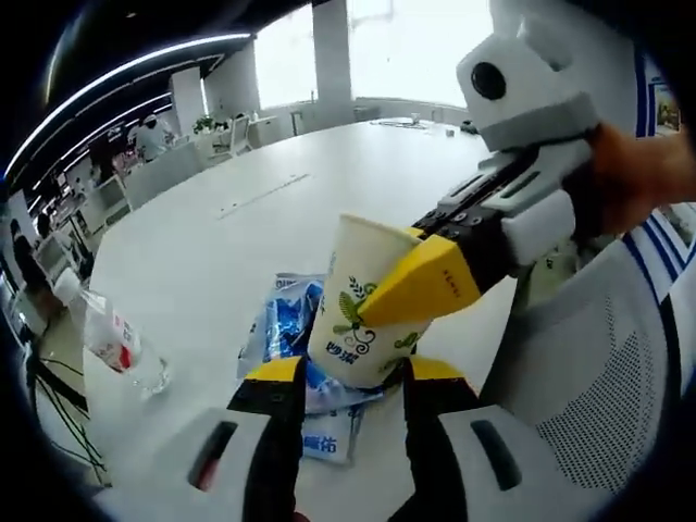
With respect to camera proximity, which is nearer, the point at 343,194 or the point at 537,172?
the point at 537,172

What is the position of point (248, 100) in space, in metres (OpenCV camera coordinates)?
(-2.236, -3.336, 3.594)

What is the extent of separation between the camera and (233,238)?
0.39m

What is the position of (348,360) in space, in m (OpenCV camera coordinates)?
(-0.003, 0.049, 0.104)

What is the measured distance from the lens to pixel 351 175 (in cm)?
58.9

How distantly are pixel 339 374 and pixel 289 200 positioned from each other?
45.3cm

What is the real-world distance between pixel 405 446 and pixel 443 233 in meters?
0.18

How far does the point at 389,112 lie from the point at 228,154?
189.4 cm

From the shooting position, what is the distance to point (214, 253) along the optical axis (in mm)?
358

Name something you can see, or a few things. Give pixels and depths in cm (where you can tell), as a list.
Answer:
- white table [239, 234]: 40.1 cm
- clear water bottle [114, 344]
- paper cup [348, 285]: 10.1 cm

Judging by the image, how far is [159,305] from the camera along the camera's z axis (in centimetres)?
26.6

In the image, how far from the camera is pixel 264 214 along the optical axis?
17.68 inches

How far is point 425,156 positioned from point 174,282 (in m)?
0.83

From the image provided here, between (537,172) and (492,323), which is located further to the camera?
(492,323)

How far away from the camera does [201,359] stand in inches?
8.18

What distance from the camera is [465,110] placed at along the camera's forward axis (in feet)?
5.76

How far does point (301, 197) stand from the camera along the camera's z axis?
0.50 metres

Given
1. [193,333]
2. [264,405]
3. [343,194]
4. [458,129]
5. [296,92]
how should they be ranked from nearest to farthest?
[264,405] → [193,333] → [343,194] → [458,129] → [296,92]
